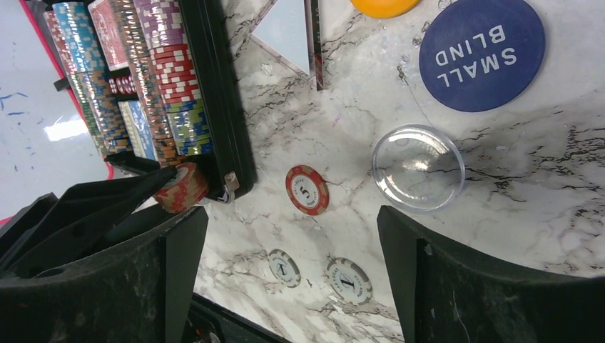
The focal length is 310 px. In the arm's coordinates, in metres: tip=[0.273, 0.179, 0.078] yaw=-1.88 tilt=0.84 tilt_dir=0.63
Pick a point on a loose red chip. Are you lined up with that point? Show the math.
Loose red chip: pixel (307, 190)
Where the gripper would land, going straight down: (365, 171)
Gap right in the image ≈ -0.047 m
Gap up in the image ≈ -0.029 m
Image right, in the arm's axes = (cos(yaw), sin(yaw)) = (cos(-1.88), sin(-1.88)) = (-0.304, -0.953)
Image up, in the arm's axes = (-sin(yaw), cos(yaw)) = (0.953, -0.304)
Move = gap right × image right + gap up × image up = -0.047 × (-0.304, -0.953) + (-0.029) × (0.953, -0.304) = (-0.013, 0.054) m
New position = tip + move = (0.273, 0.179) + (-0.013, 0.054) = (0.260, 0.233) m
Distance to move = √((-0.013)² + 0.054²) = 0.056 m
Lined up (within 0.02 m)? 0.056 ≥ 0.02, so no
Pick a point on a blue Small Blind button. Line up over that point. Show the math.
Blue Small Blind button: pixel (483, 53)
Where the gripper would land, going straight down: (365, 171)
Gap right in the image ≈ 0.055 m
Gap up in the image ≈ 0.070 m
Image right, in the arm's axes = (cos(yaw), sin(yaw)) = (cos(-1.88), sin(-1.88)) = (-0.304, -0.953)
Image up, in the arm's axes = (-sin(yaw), cos(yaw)) = (0.953, -0.304)
Move = gap right × image right + gap up × image up = 0.055 × (-0.304, -0.953) + 0.070 × (0.953, -0.304) = (0.050, -0.074) m
New position = tip + move = (0.273, 0.179) + (0.050, -0.074) = (0.323, 0.105) m
Distance to move = √(0.050² + (-0.074)²) = 0.089 m
Lined up to begin with (within 0.02 m)? 0.089 ≥ 0.02, so no
